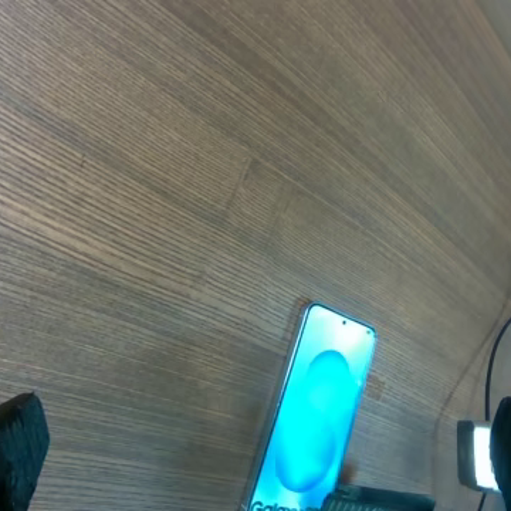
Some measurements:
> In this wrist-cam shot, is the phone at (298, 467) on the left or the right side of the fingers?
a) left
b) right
b
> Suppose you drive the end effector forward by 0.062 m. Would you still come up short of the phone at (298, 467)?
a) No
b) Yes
b
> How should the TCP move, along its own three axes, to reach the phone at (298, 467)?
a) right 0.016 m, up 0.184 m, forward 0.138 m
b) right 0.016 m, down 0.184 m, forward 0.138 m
b
